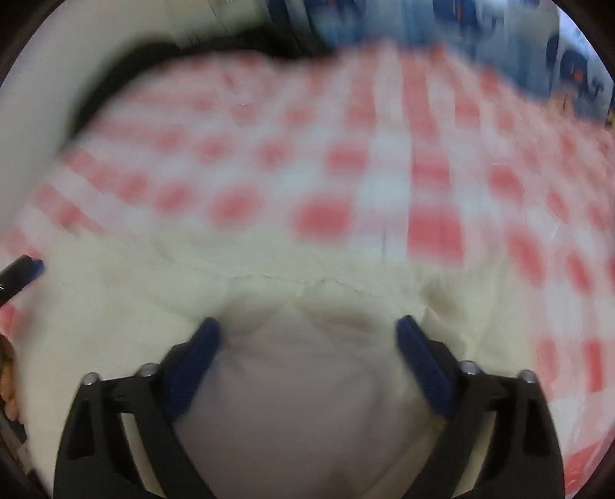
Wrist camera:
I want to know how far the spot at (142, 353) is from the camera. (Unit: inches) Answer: 5.4
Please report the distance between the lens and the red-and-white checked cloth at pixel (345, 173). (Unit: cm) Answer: 26.2
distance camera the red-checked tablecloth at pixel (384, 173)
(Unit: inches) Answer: 10.0
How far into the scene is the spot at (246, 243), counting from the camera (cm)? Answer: 21.3
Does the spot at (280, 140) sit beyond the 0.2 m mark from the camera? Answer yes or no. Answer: yes
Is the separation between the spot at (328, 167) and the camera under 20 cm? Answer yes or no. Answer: no
